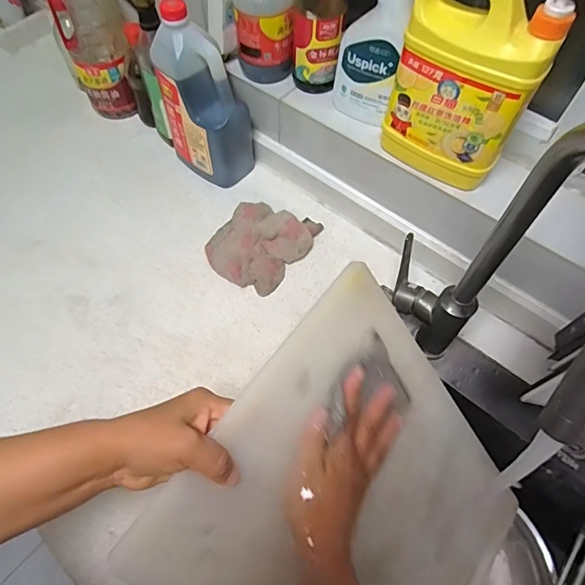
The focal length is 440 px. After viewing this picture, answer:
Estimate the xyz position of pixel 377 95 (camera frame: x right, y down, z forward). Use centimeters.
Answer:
(11.3, -26.4, 57.7)

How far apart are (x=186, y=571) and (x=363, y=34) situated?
58.7 centimetres

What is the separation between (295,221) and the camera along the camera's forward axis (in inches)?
25.58

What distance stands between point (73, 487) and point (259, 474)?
14.1 centimetres

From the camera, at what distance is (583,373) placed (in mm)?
244

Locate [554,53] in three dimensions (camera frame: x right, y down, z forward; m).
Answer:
(0.241, -0.222, 0.409)

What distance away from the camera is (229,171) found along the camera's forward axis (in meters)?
0.686

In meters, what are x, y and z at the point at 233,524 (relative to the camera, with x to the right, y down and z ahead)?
(-0.048, 0.184, 0.356)

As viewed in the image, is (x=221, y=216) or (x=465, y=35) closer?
(x=465, y=35)

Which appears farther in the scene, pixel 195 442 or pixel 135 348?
pixel 135 348

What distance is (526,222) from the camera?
0.371m

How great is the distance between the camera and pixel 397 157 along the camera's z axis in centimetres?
57.6

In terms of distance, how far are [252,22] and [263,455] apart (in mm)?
541

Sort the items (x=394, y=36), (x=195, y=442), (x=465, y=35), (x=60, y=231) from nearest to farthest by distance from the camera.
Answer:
(x=195, y=442)
(x=465, y=35)
(x=394, y=36)
(x=60, y=231)

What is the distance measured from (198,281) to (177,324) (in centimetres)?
7.2

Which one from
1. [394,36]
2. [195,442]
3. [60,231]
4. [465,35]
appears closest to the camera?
[195,442]

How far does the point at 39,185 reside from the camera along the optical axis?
27.54 inches

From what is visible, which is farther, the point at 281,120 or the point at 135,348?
the point at 281,120

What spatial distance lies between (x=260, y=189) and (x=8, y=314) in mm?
427

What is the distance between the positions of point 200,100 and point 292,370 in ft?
1.410

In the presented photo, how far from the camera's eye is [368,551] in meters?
0.462

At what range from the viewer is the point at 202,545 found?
1.128 feet

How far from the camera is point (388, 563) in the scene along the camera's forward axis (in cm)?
47.9
